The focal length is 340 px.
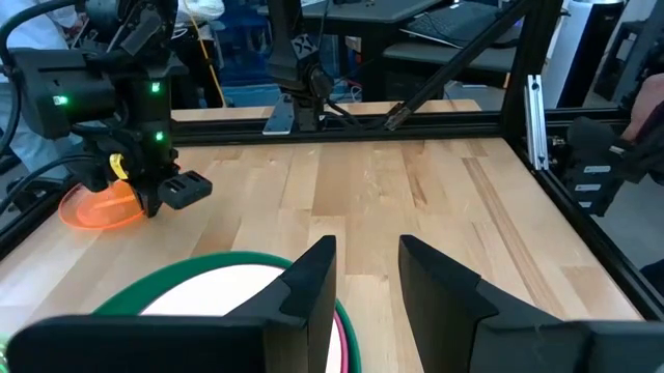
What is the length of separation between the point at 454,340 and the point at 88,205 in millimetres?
584

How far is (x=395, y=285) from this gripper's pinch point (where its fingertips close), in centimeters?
26.9

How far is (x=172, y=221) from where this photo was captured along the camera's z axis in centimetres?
46.4

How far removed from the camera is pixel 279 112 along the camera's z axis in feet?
2.234

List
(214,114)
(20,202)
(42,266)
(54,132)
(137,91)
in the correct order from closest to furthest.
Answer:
(54,132)
(137,91)
(42,266)
(20,202)
(214,114)

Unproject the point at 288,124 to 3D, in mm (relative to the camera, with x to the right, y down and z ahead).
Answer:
(-87, -123, 633)

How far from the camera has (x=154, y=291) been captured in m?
0.321

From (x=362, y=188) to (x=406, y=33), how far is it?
57.0 cm

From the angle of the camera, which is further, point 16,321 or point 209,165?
point 209,165

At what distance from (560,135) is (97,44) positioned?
691 mm

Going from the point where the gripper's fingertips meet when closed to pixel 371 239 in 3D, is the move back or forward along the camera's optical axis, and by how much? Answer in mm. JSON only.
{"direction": "forward", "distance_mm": 306}

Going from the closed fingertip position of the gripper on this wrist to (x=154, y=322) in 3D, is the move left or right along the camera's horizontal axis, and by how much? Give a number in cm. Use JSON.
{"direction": "left", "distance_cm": 2.9}

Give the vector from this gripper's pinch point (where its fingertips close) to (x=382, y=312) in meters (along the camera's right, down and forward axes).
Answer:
(0.037, 0.103, 0.225)

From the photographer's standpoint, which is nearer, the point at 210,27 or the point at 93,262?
the point at 93,262

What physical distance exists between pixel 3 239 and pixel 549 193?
2.412 feet

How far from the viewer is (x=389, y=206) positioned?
0.466 meters

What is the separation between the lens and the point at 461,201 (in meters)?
0.466

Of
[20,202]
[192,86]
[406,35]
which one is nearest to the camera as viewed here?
[20,202]

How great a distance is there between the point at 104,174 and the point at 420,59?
28.39 inches

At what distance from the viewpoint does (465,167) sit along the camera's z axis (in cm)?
53.3

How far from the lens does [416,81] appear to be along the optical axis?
34.65 inches

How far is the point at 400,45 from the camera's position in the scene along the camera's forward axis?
883 millimetres

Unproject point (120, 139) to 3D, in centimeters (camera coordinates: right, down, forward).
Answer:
(-22.4, -5.3, 34.9)

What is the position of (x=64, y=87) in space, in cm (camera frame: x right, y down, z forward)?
(-23.4, -8.9, 28.7)

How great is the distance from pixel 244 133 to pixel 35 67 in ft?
1.211

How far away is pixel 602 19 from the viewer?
1.199 m
